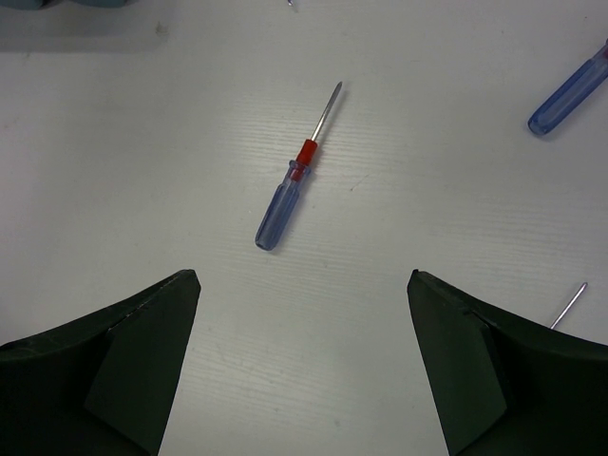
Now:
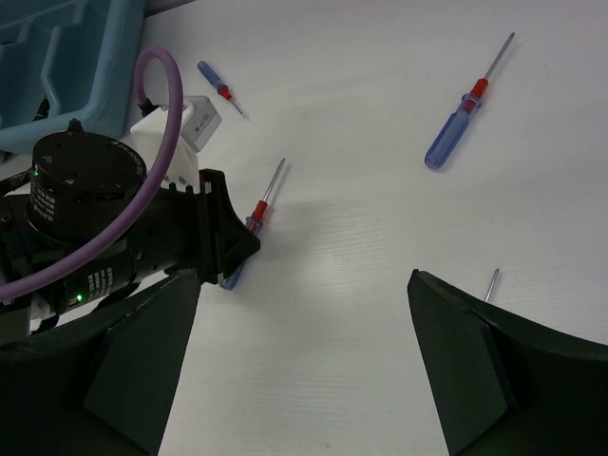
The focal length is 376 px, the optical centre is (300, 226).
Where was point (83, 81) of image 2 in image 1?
out of view
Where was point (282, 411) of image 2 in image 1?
[295, 379]
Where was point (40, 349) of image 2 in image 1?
on the gripper
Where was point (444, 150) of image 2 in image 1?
[561, 113]
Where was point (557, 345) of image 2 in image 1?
on the gripper
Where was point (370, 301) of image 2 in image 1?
hidden
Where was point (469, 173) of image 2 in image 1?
[584, 150]
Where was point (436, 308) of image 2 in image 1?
on the gripper
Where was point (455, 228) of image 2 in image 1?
[544, 218]
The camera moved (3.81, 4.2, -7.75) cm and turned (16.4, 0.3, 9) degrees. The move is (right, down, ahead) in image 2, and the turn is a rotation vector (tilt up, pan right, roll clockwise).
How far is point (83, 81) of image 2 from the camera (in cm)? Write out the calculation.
In image 1: out of view, so can't triangulate
Estimated depth ≈ 55.9 cm
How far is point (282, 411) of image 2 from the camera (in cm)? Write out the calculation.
In image 1: (295, 379)
Lens distortion: small
Without the rotation = (295, 379) rotated by (-16.4, -0.3, -9) degrees = (330, 524)
Parallax in y = 524 - 411 = 113 px
Pixels from centre = 524 - 226 = 298 px
Depth = (focal length × move down - pixels from centre × move ahead) / parallax = (376 × 4.2 - 298 × (-7.75)) / 113 = (1579.2 - (-2309.5)) / 113 = 3888.7 / 113 = 34.4 cm
